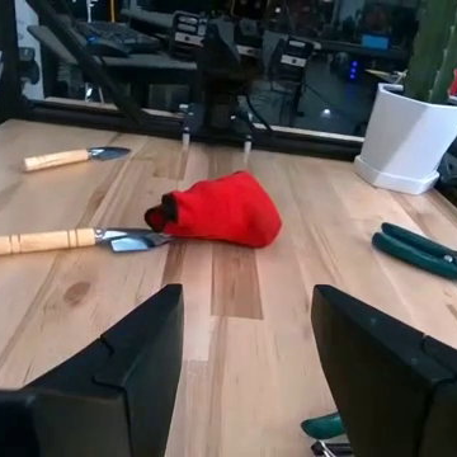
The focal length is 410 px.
**Someone behind the camera has a finger on the glove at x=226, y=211. Should I tell them to slide it right or left to reach the green-handled pruner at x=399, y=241?**
Right.

**To avoid crossing, the arm entering from the image's right edge should take which object, the green-handled pruner or the glove?**
The green-handled pruner.

